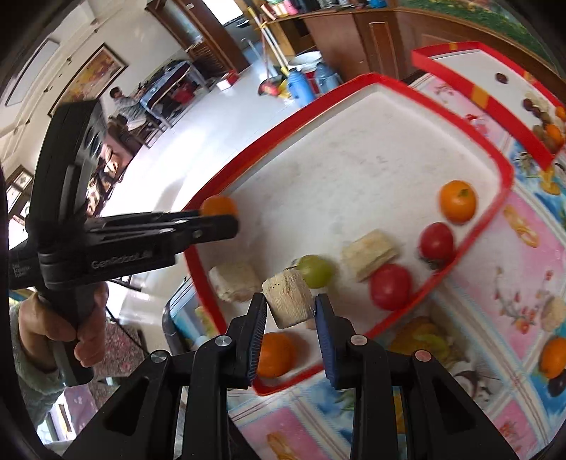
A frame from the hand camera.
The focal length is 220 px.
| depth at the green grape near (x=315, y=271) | 15.3 cm. |
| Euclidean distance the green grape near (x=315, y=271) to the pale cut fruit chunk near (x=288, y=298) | 5.0 cm. |
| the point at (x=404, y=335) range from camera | 13.6 cm. |
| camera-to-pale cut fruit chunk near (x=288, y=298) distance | 10.8 cm. |
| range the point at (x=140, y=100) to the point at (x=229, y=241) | 347.1 cm. |
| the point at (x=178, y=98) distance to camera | 280.2 cm. |
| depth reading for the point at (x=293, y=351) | 14.5 cm. |
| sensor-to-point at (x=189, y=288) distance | 22.1 cm. |
